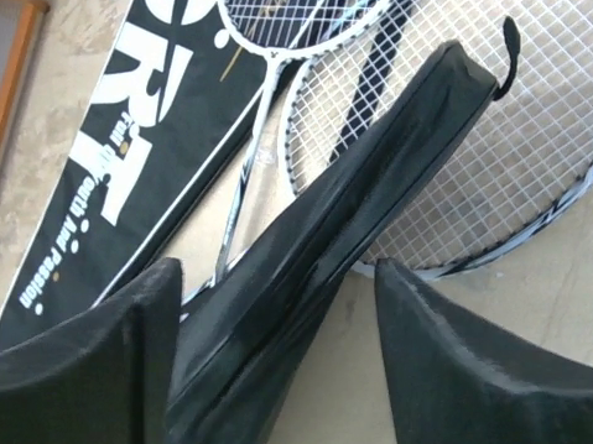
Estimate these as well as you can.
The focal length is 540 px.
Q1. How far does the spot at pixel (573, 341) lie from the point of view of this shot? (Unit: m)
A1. Its depth is about 0.291 meters.

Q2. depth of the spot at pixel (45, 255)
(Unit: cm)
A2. Around 53.6 centimeters.

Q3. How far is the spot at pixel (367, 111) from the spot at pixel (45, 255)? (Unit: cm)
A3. 36.1 centimeters or so.

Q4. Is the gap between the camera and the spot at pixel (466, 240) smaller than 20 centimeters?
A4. no

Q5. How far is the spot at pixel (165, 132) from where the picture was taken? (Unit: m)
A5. Depth: 0.467 meters.

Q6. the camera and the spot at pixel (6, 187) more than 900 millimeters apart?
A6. no

